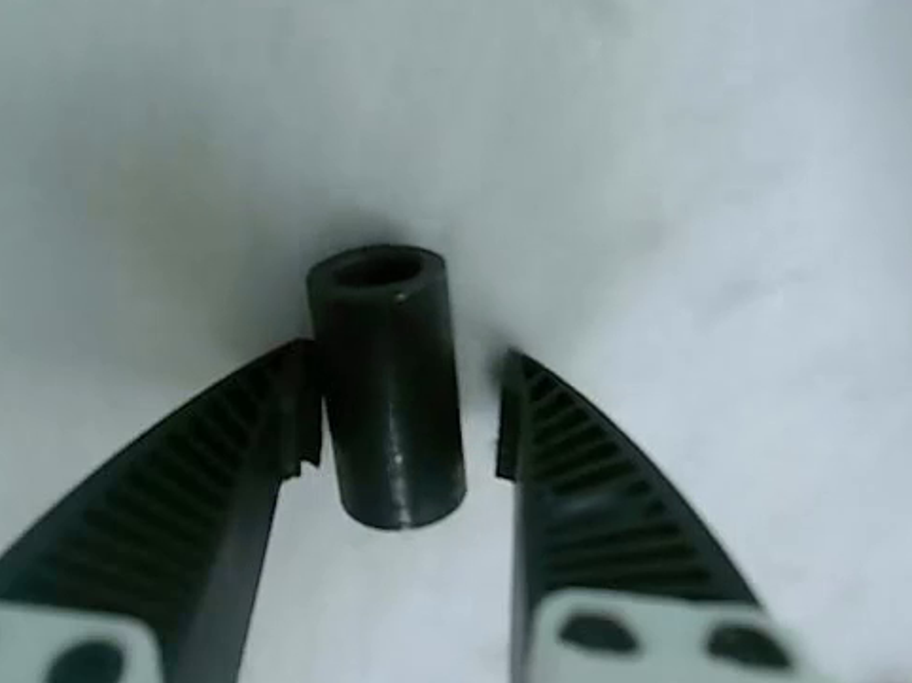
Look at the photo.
Operator: Say the depth of the black sleeve at (390, 364).
Robot: 4.8 inches
Operator: Ignore everything else; how wide is the black sleeve at (390, 364)?
Robot: 0.8 inches
Operator: How long is the black sleeve at (390, 364) at its longest point?
Robot: 1.7 inches
